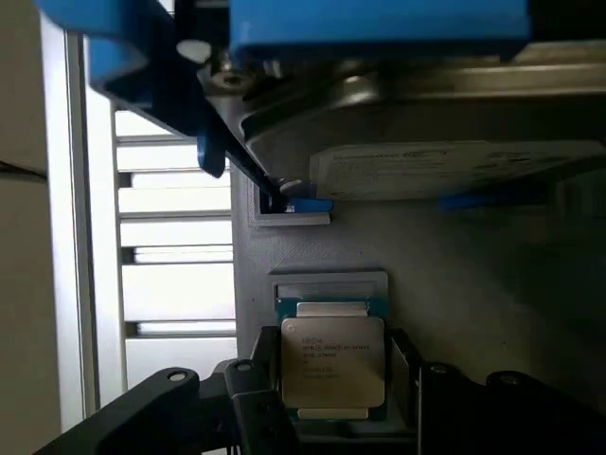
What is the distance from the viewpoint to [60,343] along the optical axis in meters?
0.19

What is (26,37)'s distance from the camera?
3.264 feet

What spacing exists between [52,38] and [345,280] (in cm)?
19.0

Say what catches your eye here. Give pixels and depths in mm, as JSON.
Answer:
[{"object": "shallow grey seat", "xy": [329, 283], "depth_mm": 174}, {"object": "grey fixture plate", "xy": [454, 276], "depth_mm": 183}, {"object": "cpu", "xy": [331, 362], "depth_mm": 138}]

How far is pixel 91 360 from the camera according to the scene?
7.65 inches

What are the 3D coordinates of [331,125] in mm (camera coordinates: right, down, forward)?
(4, -15, 51)

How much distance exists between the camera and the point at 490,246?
0.18 m

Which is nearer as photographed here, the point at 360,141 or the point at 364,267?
the point at 360,141

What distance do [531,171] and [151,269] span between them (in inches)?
6.78

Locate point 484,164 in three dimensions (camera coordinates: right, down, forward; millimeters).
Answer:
(43, -16, 87)

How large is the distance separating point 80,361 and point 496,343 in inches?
8.40

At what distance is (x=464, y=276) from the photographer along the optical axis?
18.3cm

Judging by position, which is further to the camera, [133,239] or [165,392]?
[133,239]

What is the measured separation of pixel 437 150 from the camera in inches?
2.73

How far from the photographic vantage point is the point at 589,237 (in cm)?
17.9

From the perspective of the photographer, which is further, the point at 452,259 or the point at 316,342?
the point at 452,259

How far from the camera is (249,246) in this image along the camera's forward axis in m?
0.18

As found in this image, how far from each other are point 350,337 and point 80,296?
0.14 m
